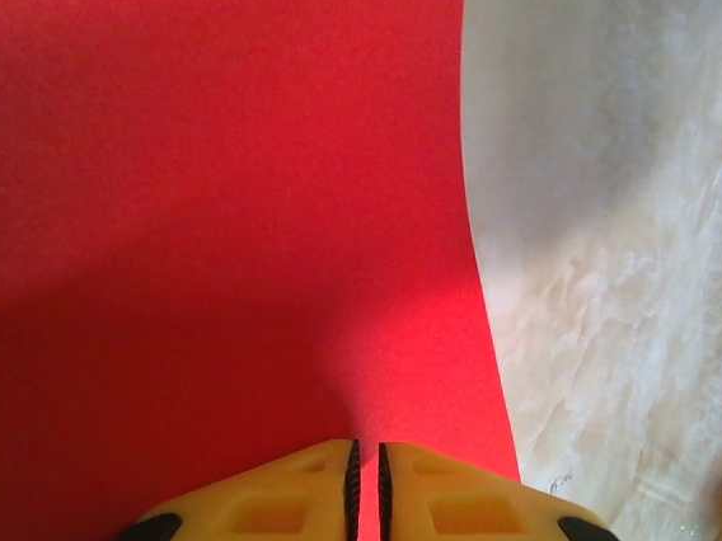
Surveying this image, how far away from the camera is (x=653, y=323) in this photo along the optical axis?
19.1cm

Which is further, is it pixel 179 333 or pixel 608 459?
pixel 608 459

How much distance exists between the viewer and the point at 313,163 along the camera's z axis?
0.079 meters

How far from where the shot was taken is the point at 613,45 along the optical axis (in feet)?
0.443

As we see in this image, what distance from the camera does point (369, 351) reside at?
9.4cm

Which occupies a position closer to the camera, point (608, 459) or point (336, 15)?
point (336, 15)

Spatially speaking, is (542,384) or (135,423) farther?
(542,384)

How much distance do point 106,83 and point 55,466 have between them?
47mm

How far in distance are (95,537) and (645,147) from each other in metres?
0.174

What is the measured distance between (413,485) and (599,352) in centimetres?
11.6

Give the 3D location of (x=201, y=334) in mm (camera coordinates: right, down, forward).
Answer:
(-23, 9, 72)

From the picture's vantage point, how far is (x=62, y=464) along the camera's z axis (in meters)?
0.062

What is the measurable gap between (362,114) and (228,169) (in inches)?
1.03

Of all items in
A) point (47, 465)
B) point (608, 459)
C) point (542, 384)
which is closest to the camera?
point (47, 465)

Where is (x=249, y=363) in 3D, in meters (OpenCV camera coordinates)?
(-0.017, 0.015, 0.077)

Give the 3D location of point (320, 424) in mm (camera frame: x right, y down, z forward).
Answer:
(-7, 28, 89)

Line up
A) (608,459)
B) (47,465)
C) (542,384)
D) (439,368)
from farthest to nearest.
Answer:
(608,459) → (542,384) → (439,368) → (47,465)

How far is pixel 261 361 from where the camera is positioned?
0.079 m

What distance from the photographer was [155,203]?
2.55 inches

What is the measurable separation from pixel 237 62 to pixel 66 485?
0.059 m

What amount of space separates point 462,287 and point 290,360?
0.044m

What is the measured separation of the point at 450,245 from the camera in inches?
4.10

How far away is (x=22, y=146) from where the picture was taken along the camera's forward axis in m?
0.055
